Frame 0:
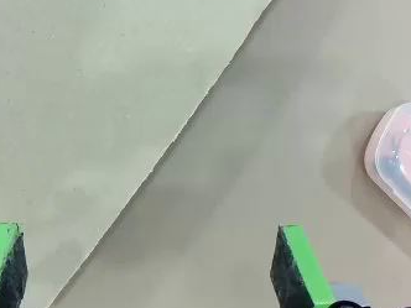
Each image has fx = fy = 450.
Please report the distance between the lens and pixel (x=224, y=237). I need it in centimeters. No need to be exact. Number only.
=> 26
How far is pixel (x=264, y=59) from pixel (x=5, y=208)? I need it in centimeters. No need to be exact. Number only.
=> 17
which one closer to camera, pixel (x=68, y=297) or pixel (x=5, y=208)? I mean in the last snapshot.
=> pixel (x=5, y=208)
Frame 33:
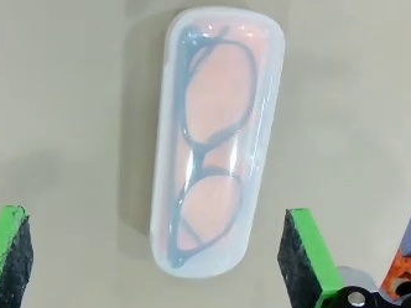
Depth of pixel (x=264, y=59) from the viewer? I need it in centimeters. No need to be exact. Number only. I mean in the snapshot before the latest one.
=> 27
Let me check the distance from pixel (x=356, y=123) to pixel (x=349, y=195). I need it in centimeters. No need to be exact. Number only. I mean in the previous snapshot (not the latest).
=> 5
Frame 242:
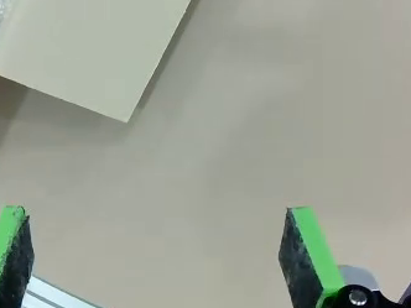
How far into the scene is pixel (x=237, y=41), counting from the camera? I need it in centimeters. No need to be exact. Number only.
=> 40
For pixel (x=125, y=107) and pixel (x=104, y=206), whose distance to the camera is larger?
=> pixel (x=104, y=206)
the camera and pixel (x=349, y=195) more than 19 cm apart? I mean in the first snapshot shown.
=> Yes.
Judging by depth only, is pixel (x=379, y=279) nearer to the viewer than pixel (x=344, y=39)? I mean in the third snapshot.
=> No.
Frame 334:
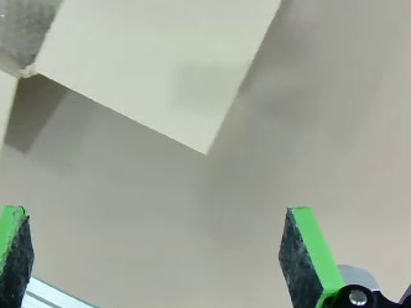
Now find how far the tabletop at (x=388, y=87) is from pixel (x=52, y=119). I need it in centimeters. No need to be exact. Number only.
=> 33
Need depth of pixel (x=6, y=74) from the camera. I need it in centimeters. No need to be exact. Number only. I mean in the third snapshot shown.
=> 29
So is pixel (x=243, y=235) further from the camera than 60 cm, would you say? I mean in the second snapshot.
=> No.
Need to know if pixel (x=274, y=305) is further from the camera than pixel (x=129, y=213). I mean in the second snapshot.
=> Yes.
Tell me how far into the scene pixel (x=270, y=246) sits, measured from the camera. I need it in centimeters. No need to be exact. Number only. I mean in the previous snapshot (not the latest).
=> 45
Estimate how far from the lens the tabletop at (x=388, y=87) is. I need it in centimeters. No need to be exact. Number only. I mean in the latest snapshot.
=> 43
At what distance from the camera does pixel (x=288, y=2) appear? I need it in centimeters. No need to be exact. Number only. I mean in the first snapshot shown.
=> 27
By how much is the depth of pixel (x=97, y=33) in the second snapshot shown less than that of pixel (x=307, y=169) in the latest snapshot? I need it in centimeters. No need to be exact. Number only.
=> 22
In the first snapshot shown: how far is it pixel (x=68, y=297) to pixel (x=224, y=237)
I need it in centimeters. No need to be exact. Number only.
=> 10
